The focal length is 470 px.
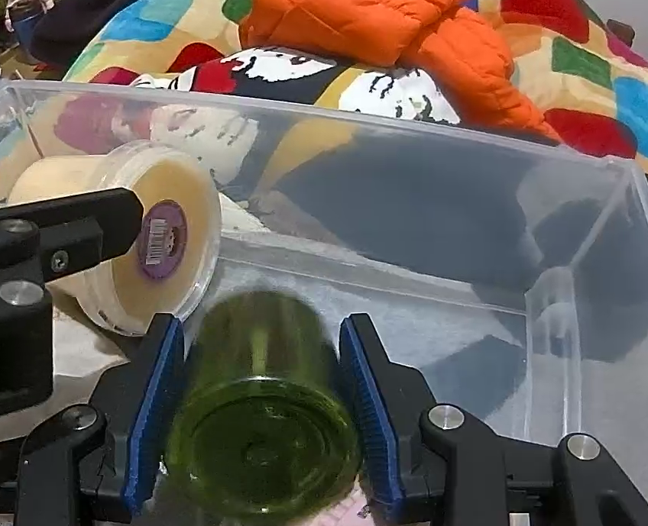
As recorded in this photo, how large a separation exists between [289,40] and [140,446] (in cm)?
33.1

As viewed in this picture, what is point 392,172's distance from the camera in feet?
0.52

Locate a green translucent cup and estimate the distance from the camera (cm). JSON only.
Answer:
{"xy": [265, 415], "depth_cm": 8.4}

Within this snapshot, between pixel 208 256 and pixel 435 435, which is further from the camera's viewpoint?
pixel 208 256

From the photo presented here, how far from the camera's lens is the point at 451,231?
17.5 cm

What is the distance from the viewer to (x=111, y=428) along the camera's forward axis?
72mm

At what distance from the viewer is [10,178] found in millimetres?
171

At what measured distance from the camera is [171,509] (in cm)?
13.3

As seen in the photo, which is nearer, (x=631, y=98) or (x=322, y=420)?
(x=322, y=420)

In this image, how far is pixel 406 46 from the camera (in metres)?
0.31

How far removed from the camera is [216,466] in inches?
3.26

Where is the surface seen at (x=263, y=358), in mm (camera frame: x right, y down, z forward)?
(-11, 19, 90)

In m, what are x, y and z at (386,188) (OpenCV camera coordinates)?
(0.022, -0.026, 0.164)

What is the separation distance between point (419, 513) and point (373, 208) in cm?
12.1

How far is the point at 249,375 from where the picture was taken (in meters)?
0.08

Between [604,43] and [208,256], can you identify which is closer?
[208,256]

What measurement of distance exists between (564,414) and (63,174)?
0.649 feet

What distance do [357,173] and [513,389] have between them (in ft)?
0.33
